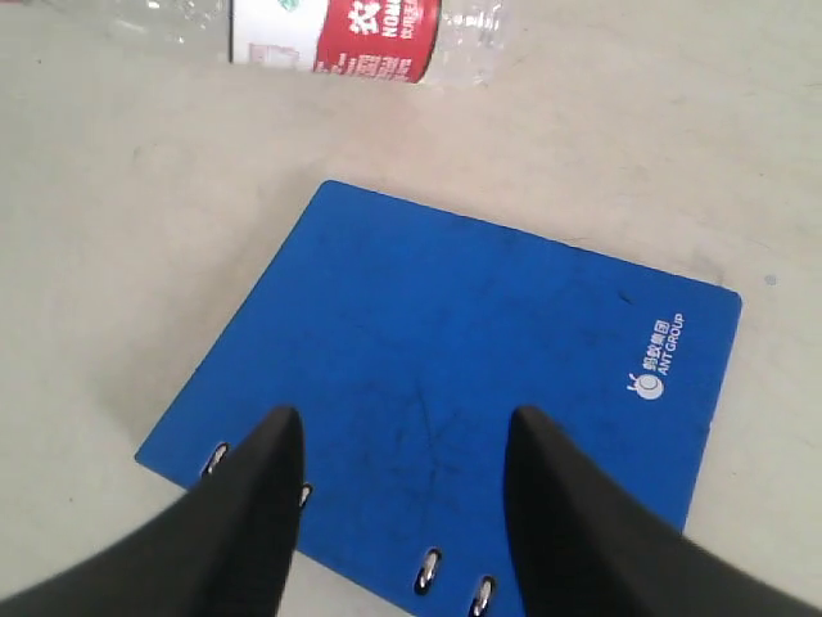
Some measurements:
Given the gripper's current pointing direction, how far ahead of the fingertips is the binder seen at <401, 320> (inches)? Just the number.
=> 5.5
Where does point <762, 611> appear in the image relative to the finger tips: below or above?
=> Below
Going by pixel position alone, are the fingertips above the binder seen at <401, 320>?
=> No
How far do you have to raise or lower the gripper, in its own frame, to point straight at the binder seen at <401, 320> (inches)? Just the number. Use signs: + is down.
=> 1.4
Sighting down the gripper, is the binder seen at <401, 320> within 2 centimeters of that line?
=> No
